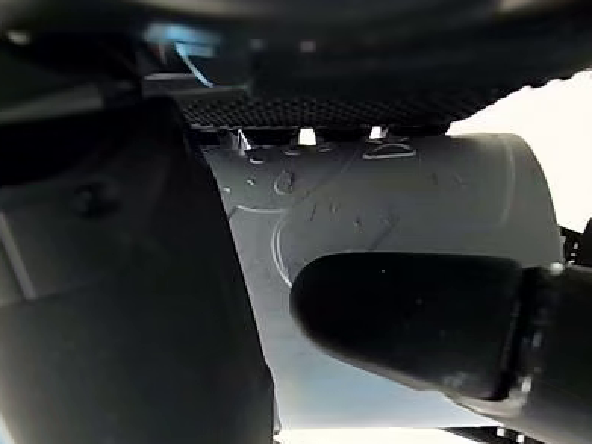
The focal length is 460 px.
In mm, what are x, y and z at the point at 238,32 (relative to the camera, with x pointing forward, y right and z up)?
(49, -6, 19)

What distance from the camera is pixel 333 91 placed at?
0.063 metres

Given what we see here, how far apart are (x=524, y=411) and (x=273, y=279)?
1.99 inches

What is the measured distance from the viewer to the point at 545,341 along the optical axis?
66 mm

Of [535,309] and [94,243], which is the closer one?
[94,243]

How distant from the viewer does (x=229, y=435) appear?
0.060 m

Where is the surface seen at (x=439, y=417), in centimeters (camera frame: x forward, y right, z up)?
(9.5, 3.1, -4.2)

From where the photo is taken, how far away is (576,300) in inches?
2.66

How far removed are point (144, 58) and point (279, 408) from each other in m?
0.072

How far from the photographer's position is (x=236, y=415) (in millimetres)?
62

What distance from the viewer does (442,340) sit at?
0.243 ft

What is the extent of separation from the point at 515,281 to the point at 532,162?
0.041 meters

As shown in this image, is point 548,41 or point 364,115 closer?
point 548,41

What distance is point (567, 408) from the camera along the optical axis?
0.218 ft

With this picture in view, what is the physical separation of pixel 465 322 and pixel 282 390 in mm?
41

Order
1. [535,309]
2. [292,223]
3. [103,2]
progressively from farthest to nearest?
[292,223], [535,309], [103,2]

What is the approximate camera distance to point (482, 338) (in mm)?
71

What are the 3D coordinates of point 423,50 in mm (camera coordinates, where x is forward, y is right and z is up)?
(54, 15, 19)

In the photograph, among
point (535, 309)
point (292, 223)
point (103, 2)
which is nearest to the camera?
point (103, 2)

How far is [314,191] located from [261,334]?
0.106ft

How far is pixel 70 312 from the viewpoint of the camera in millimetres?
49

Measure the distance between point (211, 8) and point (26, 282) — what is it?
33 millimetres

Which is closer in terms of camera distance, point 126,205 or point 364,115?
point 126,205
